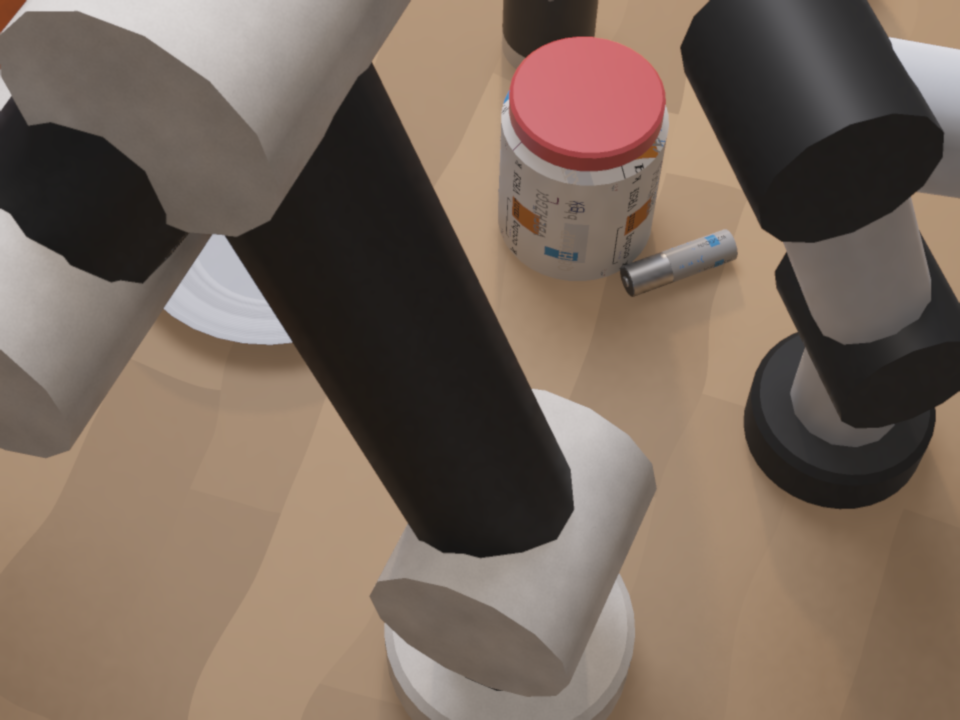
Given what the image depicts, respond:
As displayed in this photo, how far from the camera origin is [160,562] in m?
0.85

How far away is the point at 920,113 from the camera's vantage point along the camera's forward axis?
59.1 centimetres

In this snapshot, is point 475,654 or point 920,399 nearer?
point 475,654

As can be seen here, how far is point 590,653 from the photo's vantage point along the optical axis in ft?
2.60

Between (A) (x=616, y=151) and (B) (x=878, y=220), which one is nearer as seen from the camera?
(B) (x=878, y=220)

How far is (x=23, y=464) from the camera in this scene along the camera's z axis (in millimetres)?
881

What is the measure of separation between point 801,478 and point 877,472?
0.04m

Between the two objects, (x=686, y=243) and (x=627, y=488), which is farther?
(x=686, y=243)

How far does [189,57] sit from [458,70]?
1.926 feet

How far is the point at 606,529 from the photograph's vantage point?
0.70 meters

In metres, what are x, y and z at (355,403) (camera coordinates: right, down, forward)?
(-0.045, 0.016, 0.602)

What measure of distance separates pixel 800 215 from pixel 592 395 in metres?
0.30

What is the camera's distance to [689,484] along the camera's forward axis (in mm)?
880

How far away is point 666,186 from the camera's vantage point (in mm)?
981

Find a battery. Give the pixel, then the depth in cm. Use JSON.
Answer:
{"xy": [678, 262], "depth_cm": 93.2}

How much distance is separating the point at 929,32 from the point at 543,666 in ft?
1.80

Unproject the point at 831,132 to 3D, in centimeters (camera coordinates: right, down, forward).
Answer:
(12.2, -7.9, 58.2)

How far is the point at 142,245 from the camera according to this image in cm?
52.6
